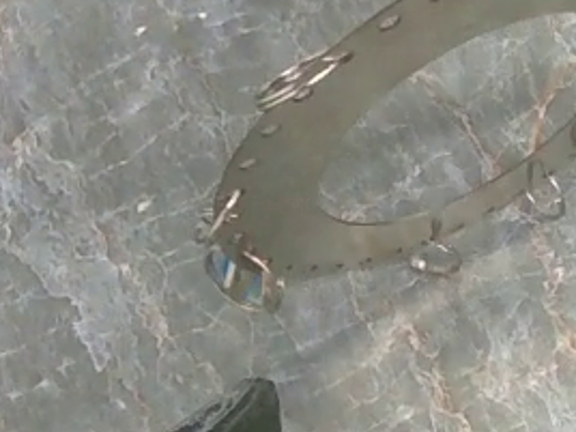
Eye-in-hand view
Operator: Point (16, 9) vs point (549, 192), which is nearer the lens?
Robot: Point (549, 192).
Operator: Estimate the distance between the camera and point (48, 413).
Robot: 32.4 cm.
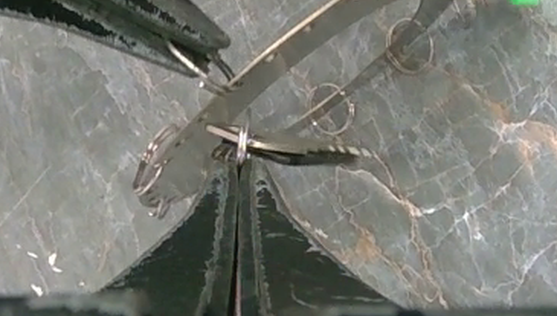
Operator: Point (12, 93) vs point (487, 103), which is nearer the lens?
Robot: Point (487, 103).
Operator: Estimate the distance between the camera and point (548, 144).
Robot: 25.4 cm.
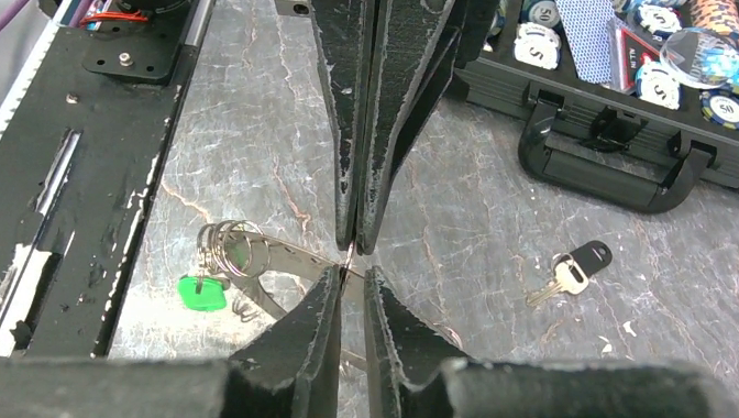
Operator: Point (392, 6) vs point (200, 166), which is nearer the lens?
Robot: Point (392, 6).
Operator: Estimate the distance between the camera and point (582, 43).
Robot: 39.6 cm.
